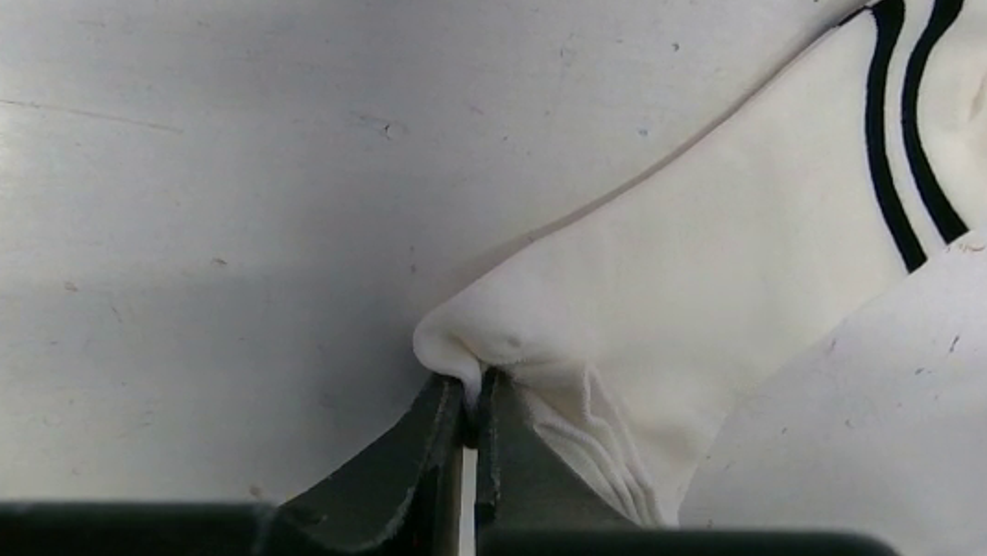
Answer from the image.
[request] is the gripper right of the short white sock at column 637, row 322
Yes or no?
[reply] no
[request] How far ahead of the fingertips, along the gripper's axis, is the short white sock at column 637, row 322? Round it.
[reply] 2 cm in the pointing direction.
